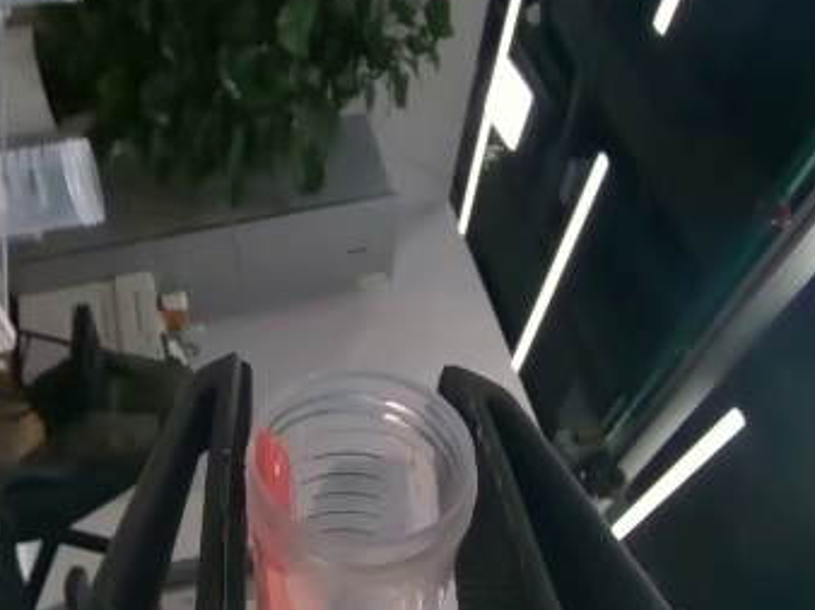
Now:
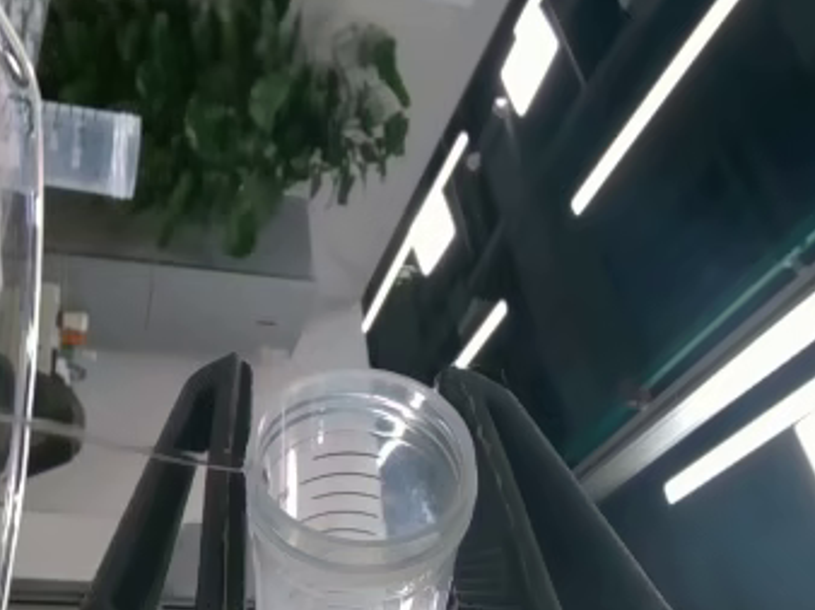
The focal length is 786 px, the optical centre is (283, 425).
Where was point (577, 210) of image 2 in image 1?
[661, 29]
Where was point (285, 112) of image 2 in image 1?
[318, 30]
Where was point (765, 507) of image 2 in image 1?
out of view
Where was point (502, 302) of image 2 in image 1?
[602, 155]
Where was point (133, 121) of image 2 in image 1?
[78, 146]
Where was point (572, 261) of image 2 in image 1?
[668, 88]
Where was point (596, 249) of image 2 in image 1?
[693, 65]
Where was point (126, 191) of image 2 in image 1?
[98, 215]
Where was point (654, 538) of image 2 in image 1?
out of view
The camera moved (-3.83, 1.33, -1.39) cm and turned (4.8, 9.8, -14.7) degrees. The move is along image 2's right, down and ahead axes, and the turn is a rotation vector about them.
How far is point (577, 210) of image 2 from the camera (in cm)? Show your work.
Same point in image 1: (661, 29)
Lens distortion: small
Corrected for the turn = (661, 29) rotated by (-4.8, -9.8, 14.7) degrees = (568, 212)
Disparity in x = 568 - 577 = -9 px, too small to triangulate
Depth ≈ 440.0 cm
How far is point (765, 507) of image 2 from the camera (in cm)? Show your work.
Same point in image 1: out of view, so can't triangulate
Depth ≈ 345.0 cm
